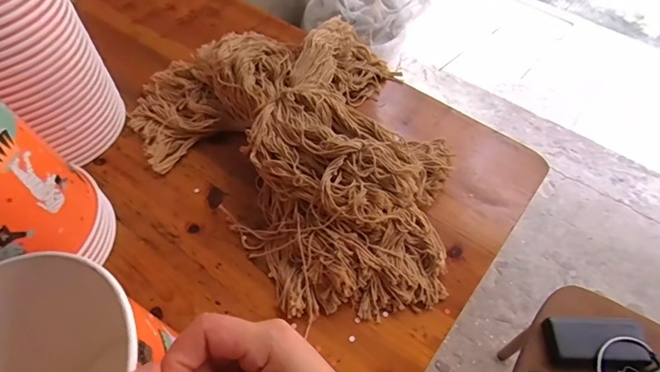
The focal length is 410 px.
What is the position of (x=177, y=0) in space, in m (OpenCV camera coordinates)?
(-0.239, -0.292, 0.675)

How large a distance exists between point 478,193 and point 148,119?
407mm

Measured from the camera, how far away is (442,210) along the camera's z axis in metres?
0.452

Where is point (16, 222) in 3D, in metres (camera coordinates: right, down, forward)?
(-0.241, 0.029, 0.330)

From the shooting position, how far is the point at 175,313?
389 mm

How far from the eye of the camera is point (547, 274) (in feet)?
3.744

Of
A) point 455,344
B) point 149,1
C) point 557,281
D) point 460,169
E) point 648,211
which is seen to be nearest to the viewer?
point 460,169

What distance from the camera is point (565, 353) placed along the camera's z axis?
63.2cm

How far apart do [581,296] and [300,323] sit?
1.872 feet

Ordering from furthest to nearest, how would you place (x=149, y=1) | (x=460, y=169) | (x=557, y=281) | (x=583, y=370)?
(x=557, y=281)
(x=149, y=1)
(x=583, y=370)
(x=460, y=169)

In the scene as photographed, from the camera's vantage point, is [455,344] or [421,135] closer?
[421,135]

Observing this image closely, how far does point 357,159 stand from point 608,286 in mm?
1095

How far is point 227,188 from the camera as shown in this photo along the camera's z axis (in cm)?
47.1

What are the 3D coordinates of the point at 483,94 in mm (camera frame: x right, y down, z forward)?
(584, -348, 1558)

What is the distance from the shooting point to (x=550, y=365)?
2.038 ft

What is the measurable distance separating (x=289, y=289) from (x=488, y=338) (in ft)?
2.759

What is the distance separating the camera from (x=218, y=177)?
1.576 feet

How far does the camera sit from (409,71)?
1674 mm

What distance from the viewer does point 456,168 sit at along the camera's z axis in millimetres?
470

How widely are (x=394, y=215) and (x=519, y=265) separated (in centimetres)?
93.1

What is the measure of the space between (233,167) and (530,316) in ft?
3.108

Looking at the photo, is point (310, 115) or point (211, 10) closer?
point (310, 115)

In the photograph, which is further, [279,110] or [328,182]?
[279,110]
